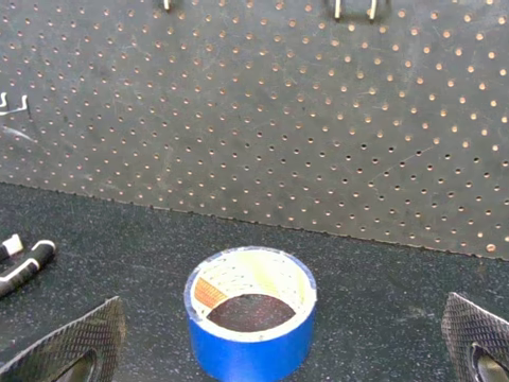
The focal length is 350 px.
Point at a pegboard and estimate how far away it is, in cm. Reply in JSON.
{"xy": [415, 127], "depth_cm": 31.3}
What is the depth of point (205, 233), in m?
0.373
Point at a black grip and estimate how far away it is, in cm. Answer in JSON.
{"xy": [2, 284], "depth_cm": 28.5}
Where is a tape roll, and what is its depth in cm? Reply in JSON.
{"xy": [259, 353], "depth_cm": 22.0}
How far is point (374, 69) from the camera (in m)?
0.300
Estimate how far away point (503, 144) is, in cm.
30.4
